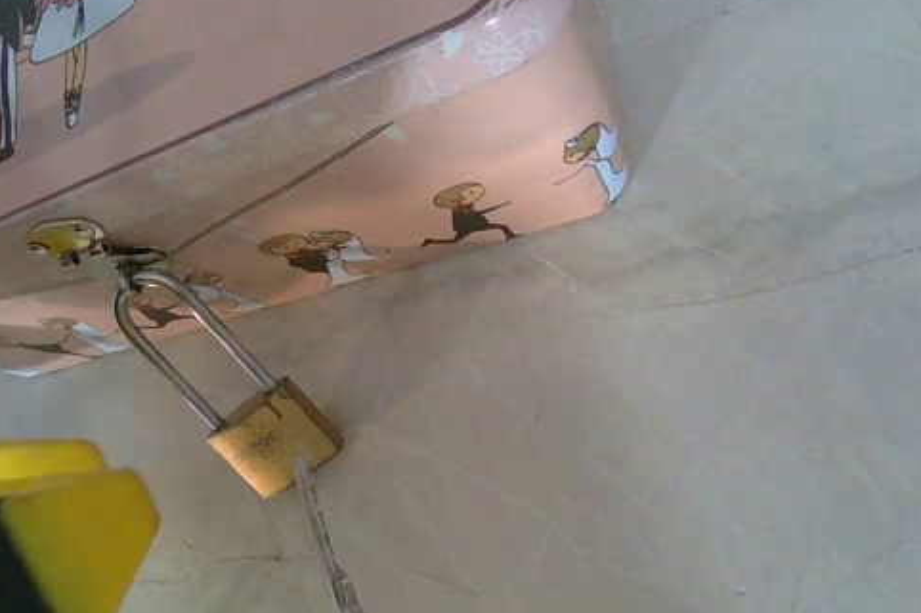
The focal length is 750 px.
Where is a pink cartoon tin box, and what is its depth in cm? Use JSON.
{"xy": [308, 117], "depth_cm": 14.4}
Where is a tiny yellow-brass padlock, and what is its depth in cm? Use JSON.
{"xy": [278, 426], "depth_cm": 20.7}
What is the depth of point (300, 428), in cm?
20.7
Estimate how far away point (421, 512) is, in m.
0.204
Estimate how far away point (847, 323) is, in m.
0.164
